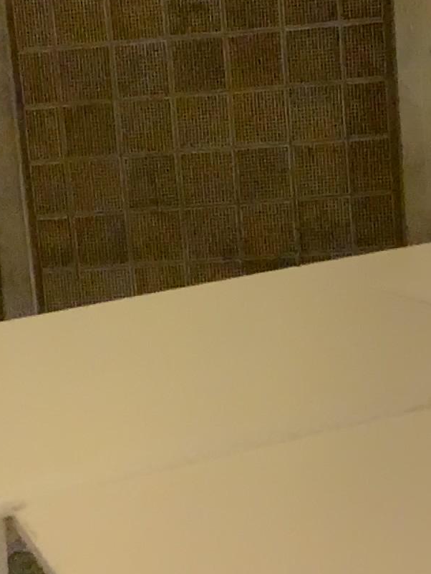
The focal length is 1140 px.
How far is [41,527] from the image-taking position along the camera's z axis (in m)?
0.82

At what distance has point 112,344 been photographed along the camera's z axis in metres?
1.28

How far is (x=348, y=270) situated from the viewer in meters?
1.52

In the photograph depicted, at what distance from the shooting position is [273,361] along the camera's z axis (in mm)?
1153

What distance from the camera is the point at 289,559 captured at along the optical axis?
0.73 meters
